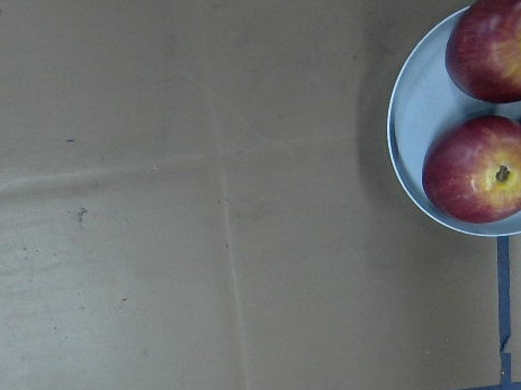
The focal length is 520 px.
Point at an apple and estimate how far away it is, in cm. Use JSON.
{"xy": [483, 170], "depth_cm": 36.6}
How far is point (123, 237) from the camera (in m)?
0.445
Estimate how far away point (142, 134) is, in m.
0.430
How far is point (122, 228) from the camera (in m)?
0.444
